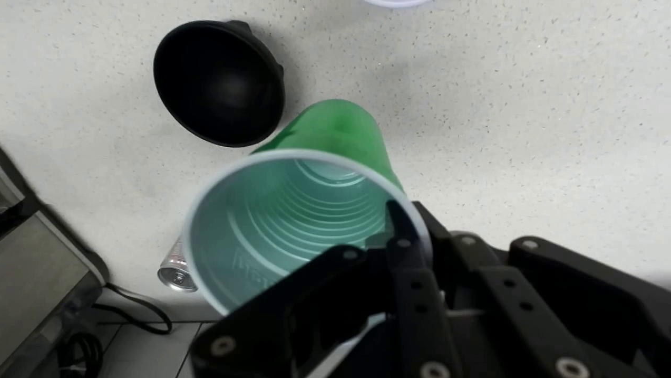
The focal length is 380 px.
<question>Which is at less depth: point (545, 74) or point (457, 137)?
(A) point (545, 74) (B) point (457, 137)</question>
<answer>A</answer>
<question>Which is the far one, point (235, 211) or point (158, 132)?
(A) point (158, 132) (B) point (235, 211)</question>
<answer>A</answer>
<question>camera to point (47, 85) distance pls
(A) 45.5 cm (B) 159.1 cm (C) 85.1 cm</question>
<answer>A</answer>
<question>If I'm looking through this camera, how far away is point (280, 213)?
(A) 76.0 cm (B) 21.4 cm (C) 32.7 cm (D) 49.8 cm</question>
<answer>B</answer>
